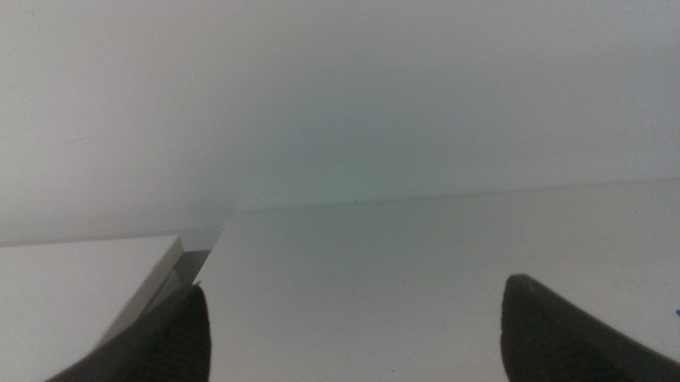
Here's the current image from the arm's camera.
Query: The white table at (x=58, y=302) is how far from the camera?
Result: 50.8 cm.
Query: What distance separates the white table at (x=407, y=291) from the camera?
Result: 46.5 cm or so.
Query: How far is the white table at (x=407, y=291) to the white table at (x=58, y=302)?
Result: Looks like 36.4 cm.
